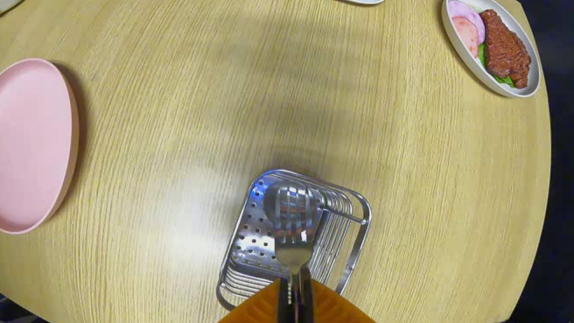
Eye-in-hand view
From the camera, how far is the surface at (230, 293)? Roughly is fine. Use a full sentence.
The estimated depth of the surface at (230, 293) from the camera is 23 cm.
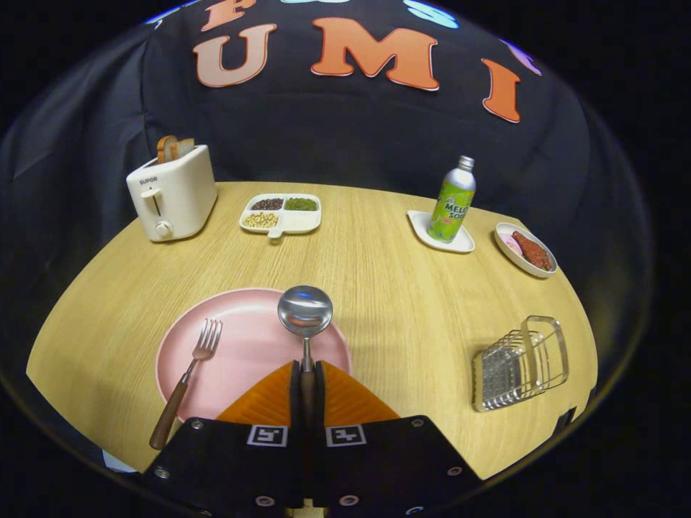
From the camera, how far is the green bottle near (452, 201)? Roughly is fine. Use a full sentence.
The estimated depth of the green bottle near (452, 201) from the camera is 38 cm.
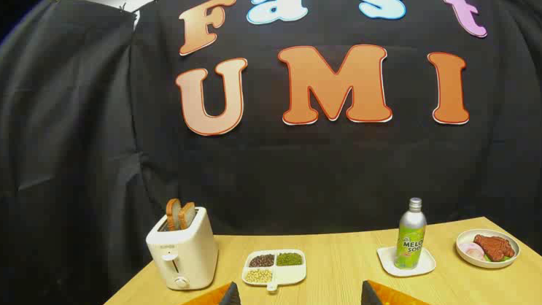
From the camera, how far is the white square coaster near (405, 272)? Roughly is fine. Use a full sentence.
The estimated depth of the white square coaster near (405, 272) from the camera is 40 cm.
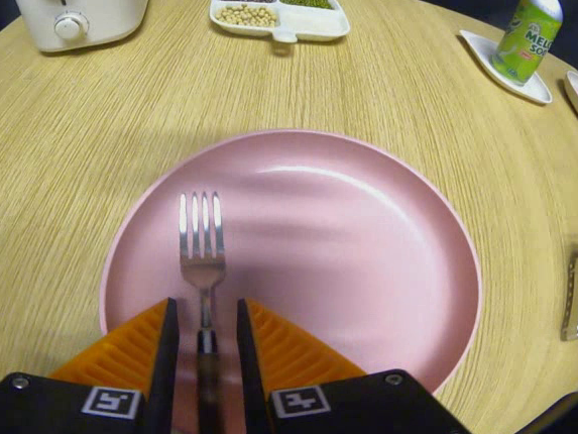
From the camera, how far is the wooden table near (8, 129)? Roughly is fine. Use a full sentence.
The estimated depth of the wooden table near (8, 129) from the camera is 19 cm.
